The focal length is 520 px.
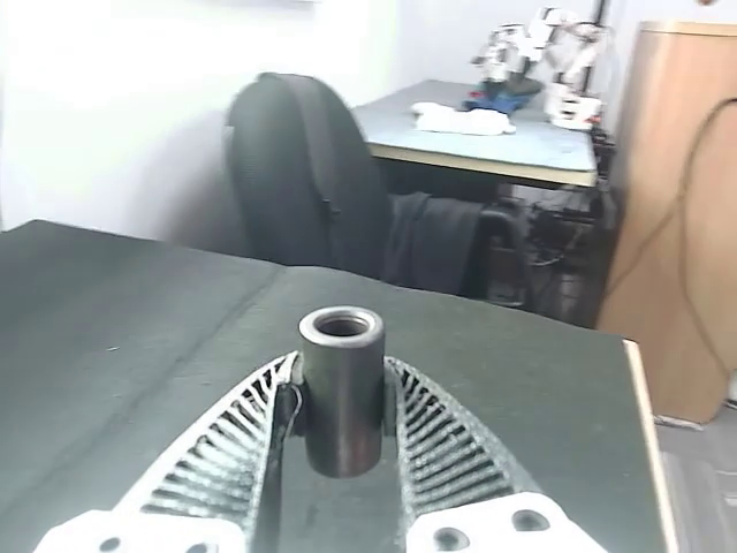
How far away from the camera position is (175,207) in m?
0.734

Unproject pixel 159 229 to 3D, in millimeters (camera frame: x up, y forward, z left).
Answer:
(52, 710, 277)

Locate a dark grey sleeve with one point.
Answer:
(342,386)

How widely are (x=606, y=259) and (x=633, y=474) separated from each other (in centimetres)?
85.4

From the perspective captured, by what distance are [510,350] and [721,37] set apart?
744mm

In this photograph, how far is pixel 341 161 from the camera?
627mm

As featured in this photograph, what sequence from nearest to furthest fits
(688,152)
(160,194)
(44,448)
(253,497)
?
(253,497) → (44,448) → (160,194) → (688,152)

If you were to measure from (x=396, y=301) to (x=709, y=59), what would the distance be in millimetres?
734

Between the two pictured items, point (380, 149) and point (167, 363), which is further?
point (380, 149)

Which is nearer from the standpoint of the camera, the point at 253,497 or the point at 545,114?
the point at 253,497

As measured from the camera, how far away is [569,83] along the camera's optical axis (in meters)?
1.068

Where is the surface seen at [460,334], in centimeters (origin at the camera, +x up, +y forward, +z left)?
(-4.8, 38.2, -7.0)

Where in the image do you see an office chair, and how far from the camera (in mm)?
(302, 173), 554 mm

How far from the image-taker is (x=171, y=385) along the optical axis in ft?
1.042

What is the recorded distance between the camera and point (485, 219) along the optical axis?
0.728 metres

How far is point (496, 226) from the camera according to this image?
74.4 cm

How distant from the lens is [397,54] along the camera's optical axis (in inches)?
55.82

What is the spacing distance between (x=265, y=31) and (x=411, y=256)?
47.0 centimetres

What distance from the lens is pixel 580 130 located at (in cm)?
101.4
